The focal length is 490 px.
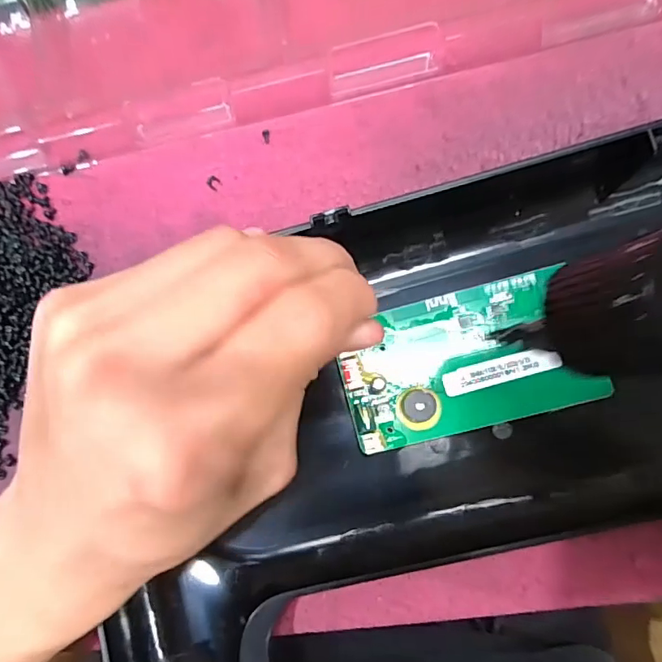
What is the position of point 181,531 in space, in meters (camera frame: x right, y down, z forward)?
(-0.036, 0.048, 0.108)

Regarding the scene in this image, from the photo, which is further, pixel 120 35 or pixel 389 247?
pixel 120 35

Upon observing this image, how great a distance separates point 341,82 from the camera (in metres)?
0.26

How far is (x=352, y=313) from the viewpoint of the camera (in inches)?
4.78

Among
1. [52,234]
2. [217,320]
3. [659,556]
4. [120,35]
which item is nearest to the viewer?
[217,320]

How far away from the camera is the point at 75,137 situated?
0.25 meters

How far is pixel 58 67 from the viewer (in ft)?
0.88

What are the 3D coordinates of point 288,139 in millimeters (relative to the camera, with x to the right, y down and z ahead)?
(-23, -92, 254)

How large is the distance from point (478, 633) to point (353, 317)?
35.5 cm

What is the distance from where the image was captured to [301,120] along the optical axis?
256 millimetres

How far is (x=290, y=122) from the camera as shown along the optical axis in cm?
25.5

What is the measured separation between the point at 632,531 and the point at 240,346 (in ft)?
0.65

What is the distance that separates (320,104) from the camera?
0.26m

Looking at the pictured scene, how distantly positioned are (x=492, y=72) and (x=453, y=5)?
1.61 inches

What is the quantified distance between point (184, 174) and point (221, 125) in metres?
0.03

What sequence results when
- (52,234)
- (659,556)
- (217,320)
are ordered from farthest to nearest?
1. (52,234)
2. (659,556)
3. (217,320)

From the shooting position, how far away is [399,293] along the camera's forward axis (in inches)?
9.19

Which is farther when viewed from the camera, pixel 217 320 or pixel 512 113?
pixel 512 113

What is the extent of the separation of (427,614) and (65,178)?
27.5cm

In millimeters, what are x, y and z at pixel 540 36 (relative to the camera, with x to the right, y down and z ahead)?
(95, -135, 263)

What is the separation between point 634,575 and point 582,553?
22mm

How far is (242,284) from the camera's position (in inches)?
4.36

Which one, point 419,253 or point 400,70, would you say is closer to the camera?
point 419,253
